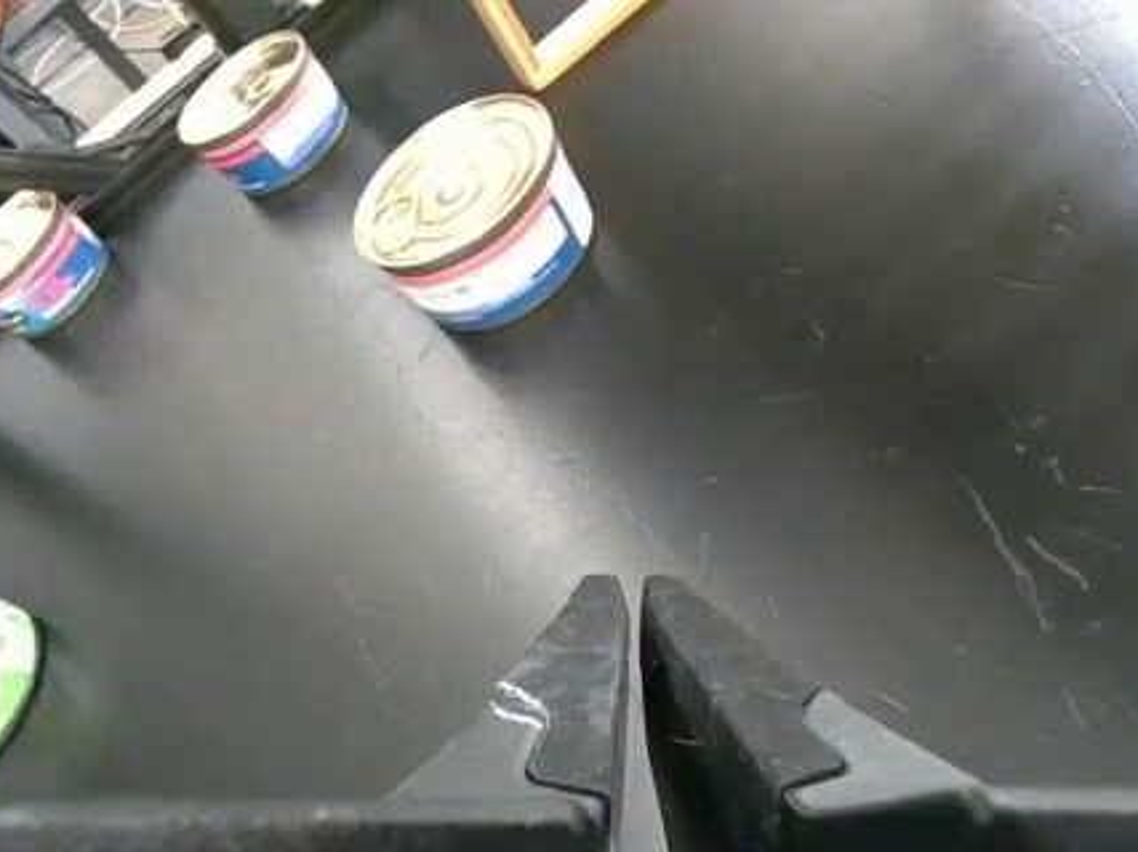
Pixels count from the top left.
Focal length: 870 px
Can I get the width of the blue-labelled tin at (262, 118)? 78 millimeters
